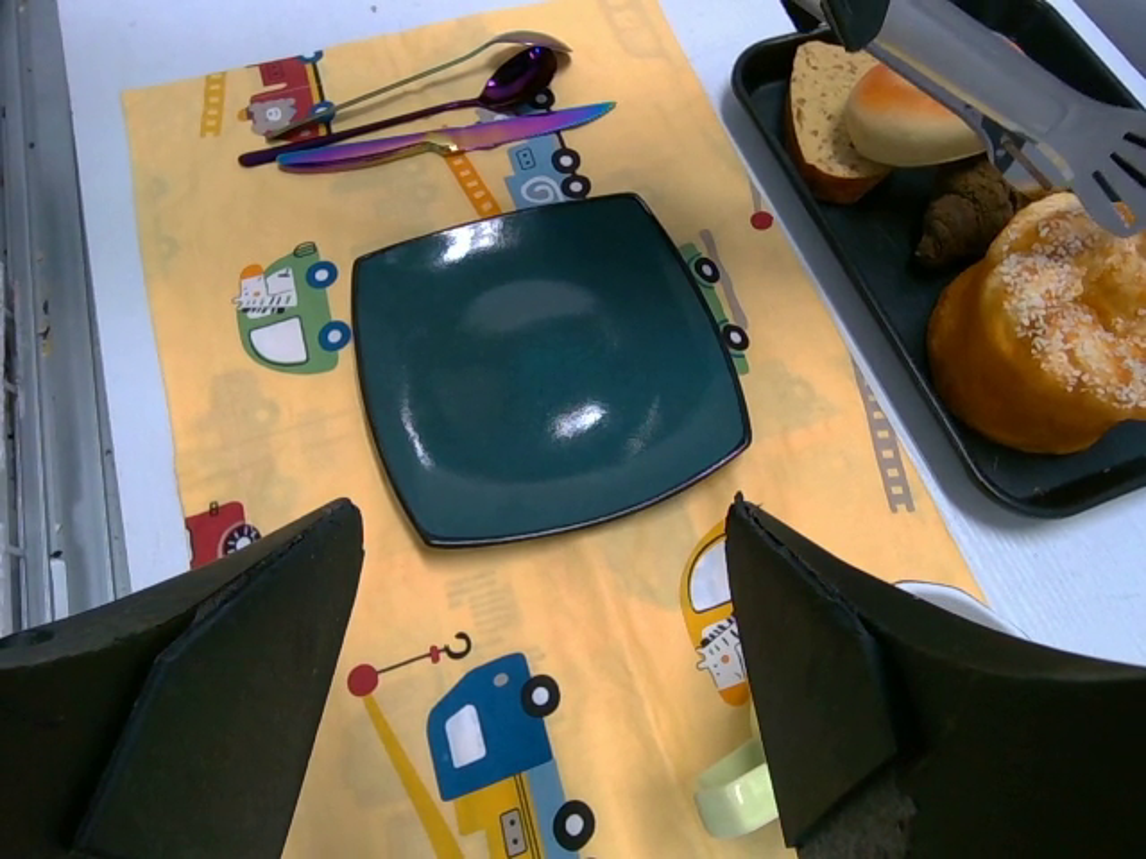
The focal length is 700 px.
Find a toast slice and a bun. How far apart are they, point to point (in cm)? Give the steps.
Toast slice: pixel (837, 174), depth ≈ 41.2 cm
Bun: pixel (897, 126), depth ≈ 37.6 cm
Difference in the image plane ≈ 2.4 cm
Depth difference = 41.2 - 37.6 = 3.6 cm
Distance = √(difference in the image plane² + depth difference²) = √(2.4² + 3.6²) = 4.3 cm
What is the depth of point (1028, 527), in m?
0.355
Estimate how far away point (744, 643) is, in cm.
13.6
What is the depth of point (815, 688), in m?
0.099
